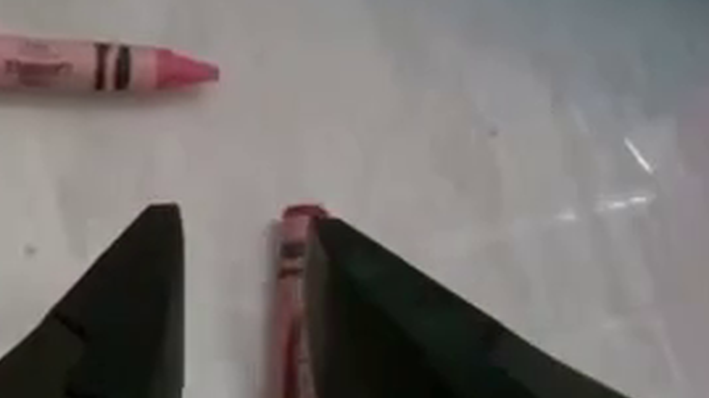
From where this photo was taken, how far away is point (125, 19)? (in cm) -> 15.4 cm
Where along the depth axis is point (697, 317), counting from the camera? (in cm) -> 19.5 cm
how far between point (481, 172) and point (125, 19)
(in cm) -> 7.8 cm
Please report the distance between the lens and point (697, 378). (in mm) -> 189 mm
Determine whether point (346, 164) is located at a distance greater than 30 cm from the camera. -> no
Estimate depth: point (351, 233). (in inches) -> 3.9 in
